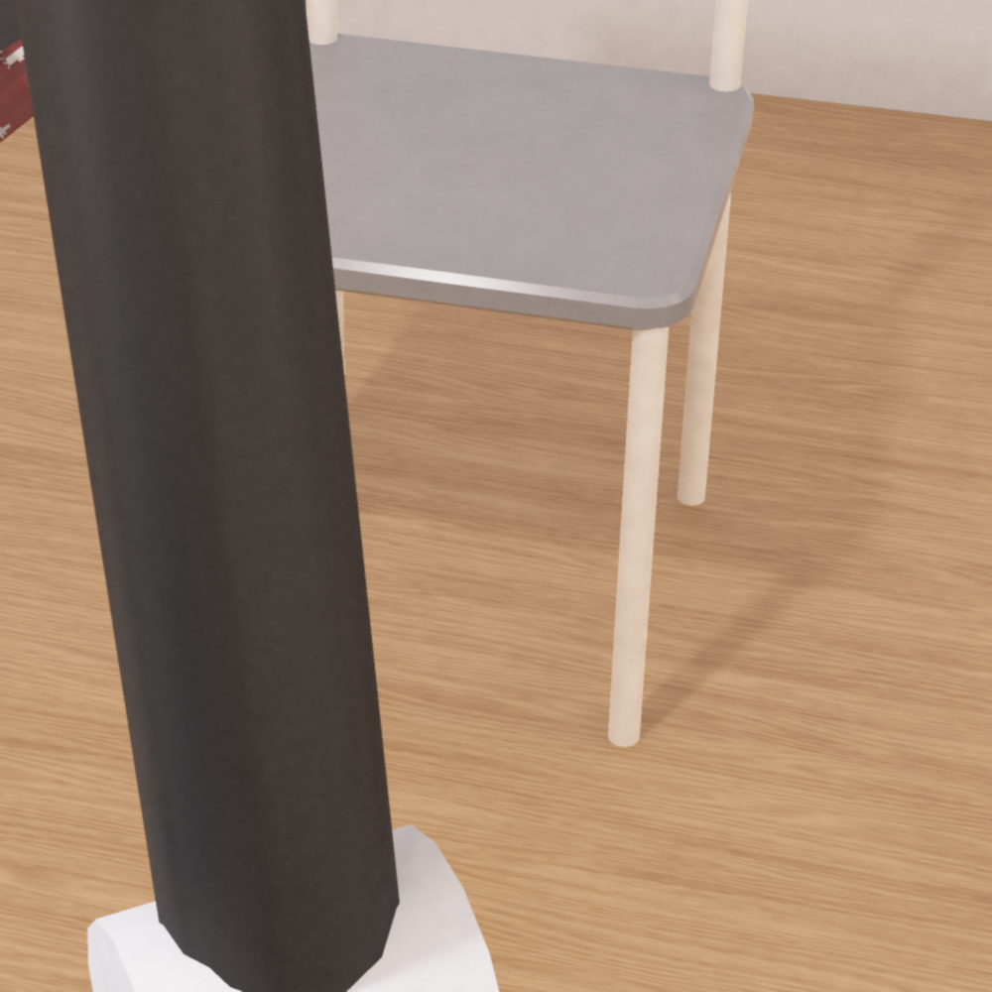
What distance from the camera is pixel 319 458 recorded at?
64.8 cm

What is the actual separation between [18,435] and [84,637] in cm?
35.4

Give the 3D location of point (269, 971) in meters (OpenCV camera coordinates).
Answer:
(-0.067, 0.141, 0.700)

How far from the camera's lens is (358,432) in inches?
98.20

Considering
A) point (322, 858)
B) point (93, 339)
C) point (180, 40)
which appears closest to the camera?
point (180, 40)

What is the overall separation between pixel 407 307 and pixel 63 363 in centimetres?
39.6

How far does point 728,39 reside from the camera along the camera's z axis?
6.893 feet

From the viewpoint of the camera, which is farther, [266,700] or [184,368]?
[266,700]

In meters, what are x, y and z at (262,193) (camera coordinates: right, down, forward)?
(-0.061, -0.078, 0.611)

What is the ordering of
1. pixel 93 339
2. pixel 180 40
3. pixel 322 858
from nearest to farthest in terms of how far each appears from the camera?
pixel 180 40 → pixel 93 339 → pixel 322 858

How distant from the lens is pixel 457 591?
2273 mm

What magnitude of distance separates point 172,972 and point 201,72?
0.273 metres

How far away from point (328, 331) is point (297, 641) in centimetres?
8.7

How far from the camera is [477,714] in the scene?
2.126 metres

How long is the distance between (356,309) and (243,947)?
203.5 cm

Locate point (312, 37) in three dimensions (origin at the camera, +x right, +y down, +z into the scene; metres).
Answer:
(-0.170, -0.427, 2.194)

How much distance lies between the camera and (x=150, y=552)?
0.649 meters

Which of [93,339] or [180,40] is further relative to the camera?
[93,339]

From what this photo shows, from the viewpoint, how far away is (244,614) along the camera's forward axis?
651 millimetres

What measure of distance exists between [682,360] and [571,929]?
88.2 centimetres

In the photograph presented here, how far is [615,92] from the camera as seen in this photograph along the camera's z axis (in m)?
2.124

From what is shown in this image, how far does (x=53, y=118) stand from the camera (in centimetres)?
60.7

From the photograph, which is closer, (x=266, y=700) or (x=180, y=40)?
(x=180, y=40)
